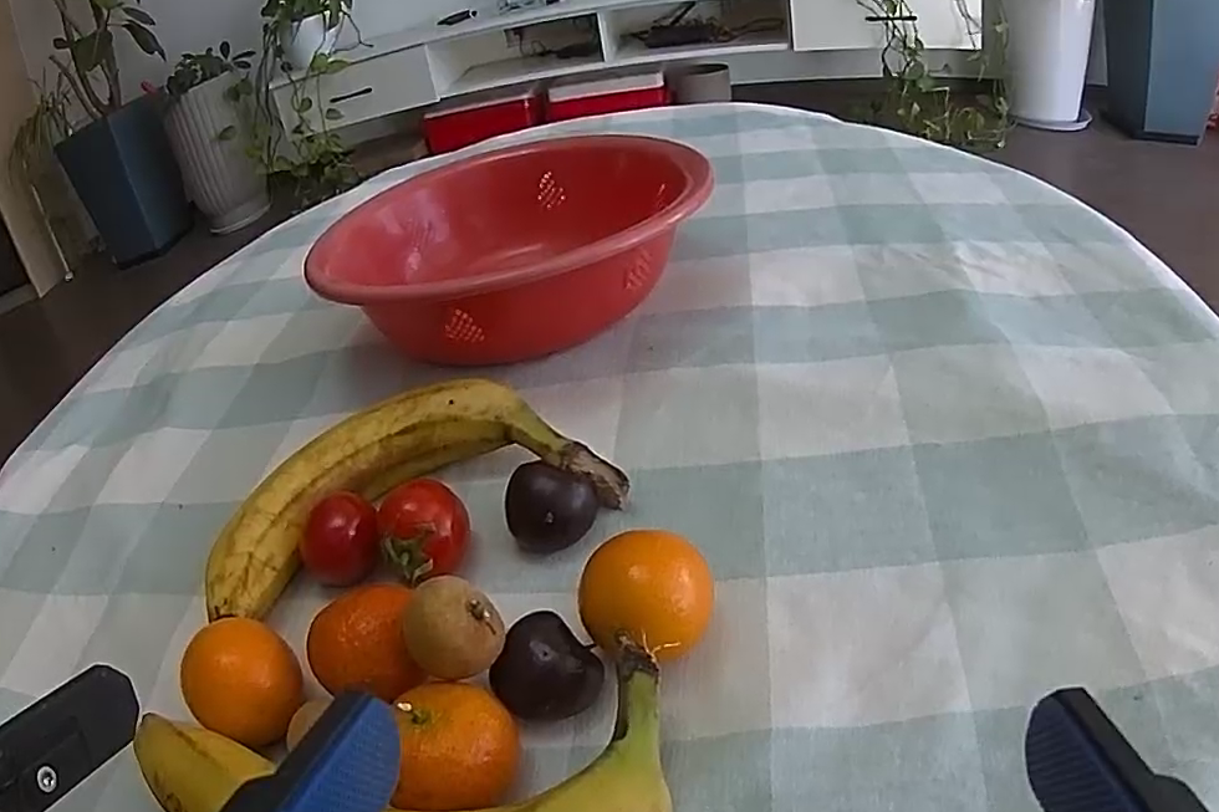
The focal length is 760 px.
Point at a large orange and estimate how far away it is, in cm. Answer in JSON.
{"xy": [648, 588], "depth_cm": 19.4}
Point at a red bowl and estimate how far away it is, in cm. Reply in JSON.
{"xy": [490, 251], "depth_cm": 40.3}
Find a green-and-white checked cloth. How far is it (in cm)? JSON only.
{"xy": [967, 459], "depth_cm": 25.4}
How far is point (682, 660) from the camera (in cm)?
20.9
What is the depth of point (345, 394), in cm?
32.7
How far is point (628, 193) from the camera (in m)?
0.39
